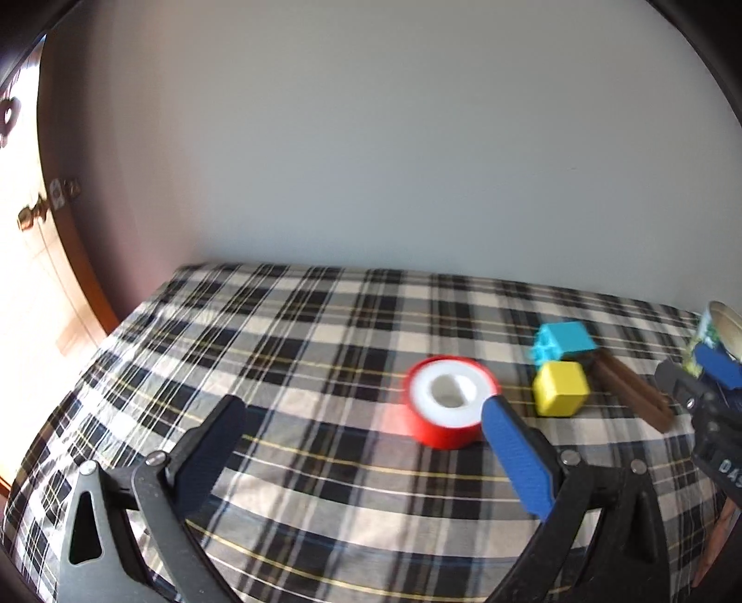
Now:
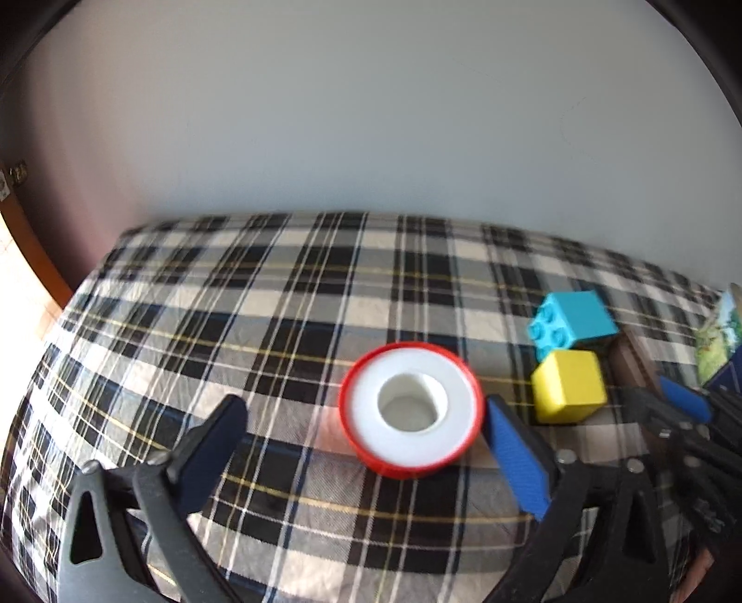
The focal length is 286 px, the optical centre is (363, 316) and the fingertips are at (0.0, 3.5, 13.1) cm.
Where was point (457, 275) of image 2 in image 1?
[476, 318]
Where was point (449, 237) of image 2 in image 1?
[470, 290]
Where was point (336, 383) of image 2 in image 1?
[394, 388]
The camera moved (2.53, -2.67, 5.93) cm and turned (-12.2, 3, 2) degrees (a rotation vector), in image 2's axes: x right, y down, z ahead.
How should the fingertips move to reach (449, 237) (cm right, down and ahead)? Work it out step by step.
Same point in image 1: (470, 290)
Lens distortion: too large to triangulate
Depth: about 21.6 cm
Right of the camera: about 6.8 cm
Down from the camera: about -6.3 cm
From the fingertips = (right, down, depth) - fingertips = (6.8, -6.3, 21.6) - (0.0, 3.5, 13.1) = (6.8, -9.8, 8.5) cm
Is that point where the fingertips would close? no
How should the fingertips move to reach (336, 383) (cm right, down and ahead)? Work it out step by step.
Same point in image 1: (394, 388)
Lens distortion: small
Corrected for the turn = (394, 388) rotated by (12.2, -3, -2) degrees = (380, 325)
Parallax in y = 325 - 383 = -58 px
Pixels from centre = 325 - 316 = 9 px
Depth = (focal length * move down - pixels from centre * move ahead) / parallax = (286 * (-2.67) - 9 * 5.93) / (-58) = (-763.62 - 53.37) / (-58) = -816.99 / (-58) = 14.1 cm
Right of the camera = (x - centre x) * depth / focal length = (336 - 363) * 14.1 / 286 = -1.3 cm
Down from the camera = (y - centre y) * depth / focal length = (383 - 316) * 14.1 / 286 = 3.3 cm
From the fingertips = (right, down, depth) - fingertips = (-1.3, 3.3, 14.1) - (0.0, 3.5, 13.1) = (-1.3, -0.2, 1.0) cm
Is that point where the fingertips would close? maybe
